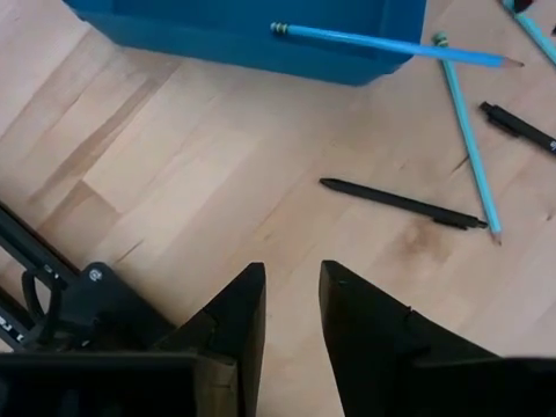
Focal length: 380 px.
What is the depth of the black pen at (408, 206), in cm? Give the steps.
True size ≈ 14.7 cm
Edges: (319, 182), (486, 228)
Apparent size = √((486 - 319)² + (228 - 182)²) = 173 px
Distance = focal length × true size / apparent size = 380 × 14.7 / 173 = 32.3 cm
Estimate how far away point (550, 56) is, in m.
0.32
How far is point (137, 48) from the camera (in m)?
0.32
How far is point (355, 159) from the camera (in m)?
0.32
